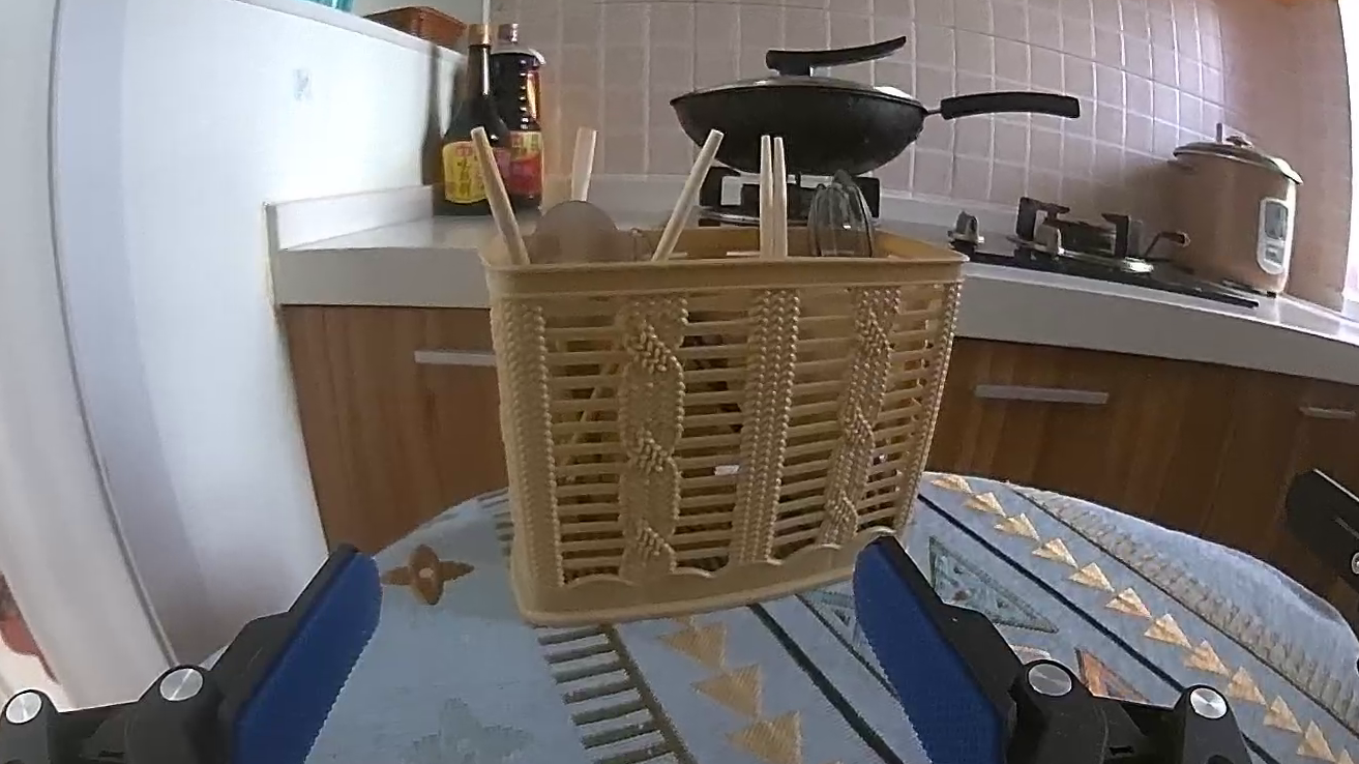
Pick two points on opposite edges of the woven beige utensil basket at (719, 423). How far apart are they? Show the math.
Real size ~ 15.9 cm
Edge pixels: (722, 228), (750, 601)
Size in the image = sqrt((750 - 722)**2 + (601 - 228)**2) = 374 px
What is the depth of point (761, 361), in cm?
21.4
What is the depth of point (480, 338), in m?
0.516
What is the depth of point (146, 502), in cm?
37.0
